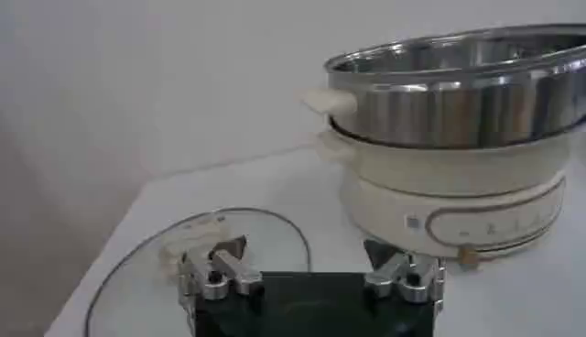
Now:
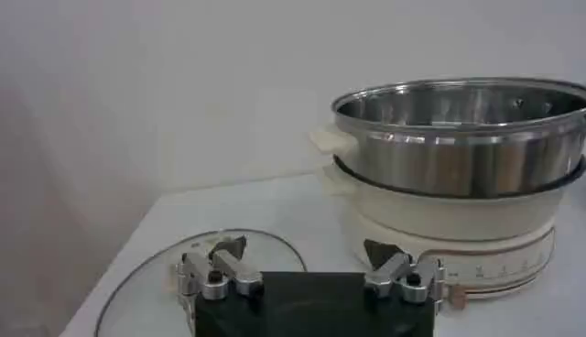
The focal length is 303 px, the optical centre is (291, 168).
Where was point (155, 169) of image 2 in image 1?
[143, 155]
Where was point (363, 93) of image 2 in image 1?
[356, 55]
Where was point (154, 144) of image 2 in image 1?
[140, 128]
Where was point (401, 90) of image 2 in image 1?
[397, 49]
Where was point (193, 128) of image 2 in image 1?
[180, 109]
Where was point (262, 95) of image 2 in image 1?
[249, 69]
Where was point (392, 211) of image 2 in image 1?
[394, 170]
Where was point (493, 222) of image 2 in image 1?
[504, 173]
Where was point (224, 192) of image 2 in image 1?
[217, 174]
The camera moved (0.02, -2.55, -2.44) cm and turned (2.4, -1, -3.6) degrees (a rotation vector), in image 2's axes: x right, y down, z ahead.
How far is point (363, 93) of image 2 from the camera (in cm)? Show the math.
Match in image 1: (356, 55)
Lens distortion: small
Corrected for the turn = (356, 55) rotated by (-2.4, 1, 3.6) degrees = (367, 73)
Shift in y = 73 - 93 = -20 px
Pixels from centre = 73 - 168 = -95 px
Depth = (focal length * move down - pixels from centre * move ahead) / shift = (303 * (-2.55) - (-95) * (-2.44)) / (-20) = (-772.65 - 231.8) / (-20) = -1004.45 / (-20) = 50.2 cm
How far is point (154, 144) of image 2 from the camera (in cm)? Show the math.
Match in image 1: (140, 128)
Lens distortion: small
Corrected for the turn = (140, 128) rotated by (-2.4, 1, 3.6) degrees = (150, 132)
Shift in y = 132 - 144 = -12 px
Pixels from centre = 132 - 168 = -36 px
Depth = (focal length * move down - pixels from centre * move ahead) / shift = (303 * (-2.55) - (-36) * (-2.44)) / (-12) = (-772.65 - 87.84) / (-12) = -860.49 / (-12) = 71.7 cm
